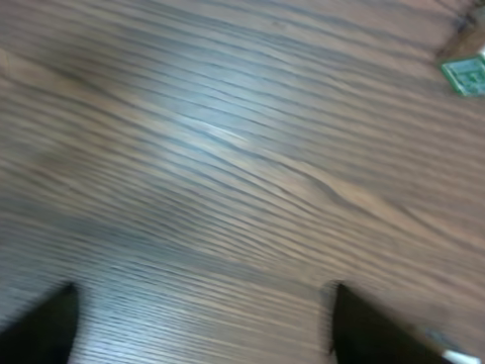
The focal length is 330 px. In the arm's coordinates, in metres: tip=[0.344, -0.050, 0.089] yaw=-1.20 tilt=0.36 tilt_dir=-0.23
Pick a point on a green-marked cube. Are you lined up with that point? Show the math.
Green-marked cube: at (480, 66)
Spot straight below the gripper: (163, 214)
Offset right in the picture ~ 0.177 m
Offset up in the picture ~ 0.087 m
Picture right, in the arm's axes = (cos(yaw), sin(yaw)) = (cos(-1.20), sin(-1.20)) = (0.362, -0.932)
Picture up, in the arm's axes = (-sin(yaw), cos(yaw)) = (0.932, 0.362)
Move = offset right * picture right + offset up * picture up = 0.177 * (0.362, -0.932) + 0.087 * (0.932, 0.362) = (0.145, -0.133) m
New position = tip + move = (0.344, -0.050) + (0.145, -0.133) = (0.489, -0.183) m
Distance to move = sqrt(0.145**2 + (-0.133)**2) = 0.197 m
Lined up (within 0.02 m)? 0.197 >= 0.02, so no
